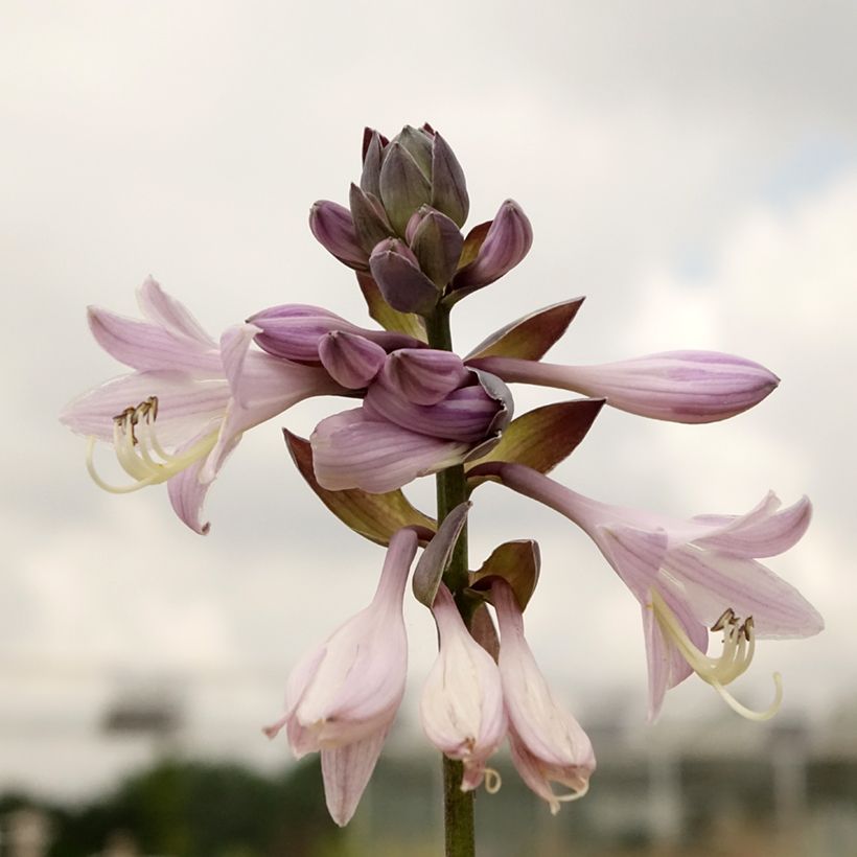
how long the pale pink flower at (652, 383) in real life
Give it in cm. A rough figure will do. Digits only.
4
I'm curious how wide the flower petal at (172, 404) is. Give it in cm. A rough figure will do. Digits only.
1
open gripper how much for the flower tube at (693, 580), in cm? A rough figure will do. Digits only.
3
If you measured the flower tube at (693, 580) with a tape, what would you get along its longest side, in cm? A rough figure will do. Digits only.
5
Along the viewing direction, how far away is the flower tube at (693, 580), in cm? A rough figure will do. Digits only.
27
